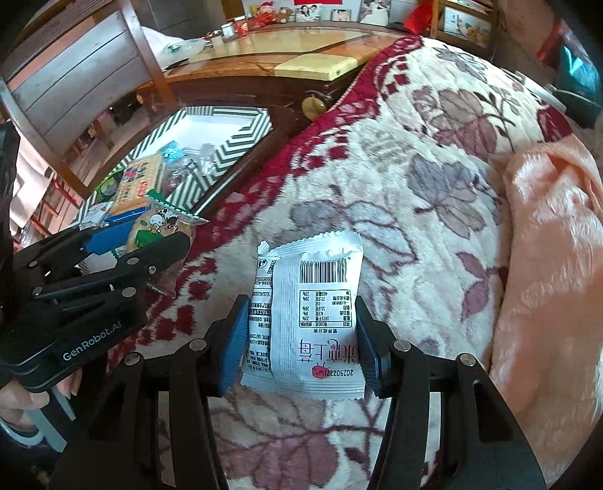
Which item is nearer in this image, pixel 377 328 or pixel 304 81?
pixel 377 328

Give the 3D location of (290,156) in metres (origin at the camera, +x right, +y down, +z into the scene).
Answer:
(-0.011, -0.122, 0.301)

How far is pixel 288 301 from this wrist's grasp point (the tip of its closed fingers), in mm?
28

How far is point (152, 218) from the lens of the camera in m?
0.14

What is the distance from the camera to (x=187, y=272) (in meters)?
0.23

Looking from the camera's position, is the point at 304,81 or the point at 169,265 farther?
the point at 304,81

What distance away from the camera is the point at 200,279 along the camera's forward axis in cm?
22.5

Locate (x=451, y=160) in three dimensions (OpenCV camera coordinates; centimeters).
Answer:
(21.8, -12.2, 26.2)

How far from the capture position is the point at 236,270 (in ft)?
0.73

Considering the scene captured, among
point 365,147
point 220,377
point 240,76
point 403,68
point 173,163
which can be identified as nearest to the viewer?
point 220,377

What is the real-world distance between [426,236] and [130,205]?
31.2 centimetres

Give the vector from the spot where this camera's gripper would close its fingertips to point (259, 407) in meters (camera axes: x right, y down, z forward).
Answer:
(-0.033, 0.096, 0.028)

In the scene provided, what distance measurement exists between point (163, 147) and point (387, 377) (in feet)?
1.29

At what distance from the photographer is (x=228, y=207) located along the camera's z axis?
26.8 cm

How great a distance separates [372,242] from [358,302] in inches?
4.79

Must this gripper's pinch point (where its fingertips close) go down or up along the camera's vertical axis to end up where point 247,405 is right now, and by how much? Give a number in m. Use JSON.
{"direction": "down", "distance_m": 0.096}

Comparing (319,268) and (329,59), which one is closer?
(319,268)

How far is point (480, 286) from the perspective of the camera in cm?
18.8

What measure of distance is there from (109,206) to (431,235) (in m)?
0.40

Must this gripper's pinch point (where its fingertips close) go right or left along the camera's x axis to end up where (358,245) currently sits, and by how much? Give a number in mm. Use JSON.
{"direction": "right", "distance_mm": 28}

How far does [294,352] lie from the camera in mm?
96

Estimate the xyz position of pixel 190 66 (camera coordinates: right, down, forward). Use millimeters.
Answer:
(-484, -811, 724)

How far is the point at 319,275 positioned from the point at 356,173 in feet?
0.63

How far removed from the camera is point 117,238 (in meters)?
0.14

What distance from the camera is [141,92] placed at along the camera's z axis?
3.161 ft

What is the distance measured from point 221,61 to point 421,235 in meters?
0.89

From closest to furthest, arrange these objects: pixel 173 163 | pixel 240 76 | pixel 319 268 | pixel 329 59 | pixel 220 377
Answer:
pixel 220 377 → pixel 319 268 → pixel 173 163 → pixel 329 59 → pixel 240 76
